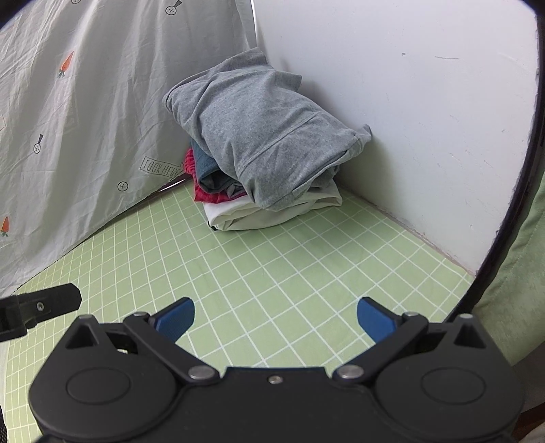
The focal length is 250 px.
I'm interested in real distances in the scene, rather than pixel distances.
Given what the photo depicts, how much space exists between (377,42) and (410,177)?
0.229 m

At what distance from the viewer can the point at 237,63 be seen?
43.5 centimetres

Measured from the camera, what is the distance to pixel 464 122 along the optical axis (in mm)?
239

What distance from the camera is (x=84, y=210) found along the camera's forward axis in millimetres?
539

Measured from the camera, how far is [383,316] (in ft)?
0.312

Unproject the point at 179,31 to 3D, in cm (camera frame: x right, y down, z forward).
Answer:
(-23.3, -48.4, 41.8)

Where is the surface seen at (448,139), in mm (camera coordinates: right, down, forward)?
(235, -135, 277)

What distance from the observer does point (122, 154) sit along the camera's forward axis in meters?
0.525

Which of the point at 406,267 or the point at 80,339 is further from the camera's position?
the point at 406,267

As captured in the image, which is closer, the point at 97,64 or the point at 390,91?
the point at 390,91

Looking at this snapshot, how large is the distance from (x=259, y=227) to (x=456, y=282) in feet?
1.186

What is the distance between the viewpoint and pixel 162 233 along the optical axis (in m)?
0.526

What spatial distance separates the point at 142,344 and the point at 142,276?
16.83 inches

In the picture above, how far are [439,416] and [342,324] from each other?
0.960 feet

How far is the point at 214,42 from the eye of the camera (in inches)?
18.87

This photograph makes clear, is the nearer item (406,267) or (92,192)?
(406,267)

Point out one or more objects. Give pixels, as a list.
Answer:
- green cloth (517, 272)

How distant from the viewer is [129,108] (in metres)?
0.475
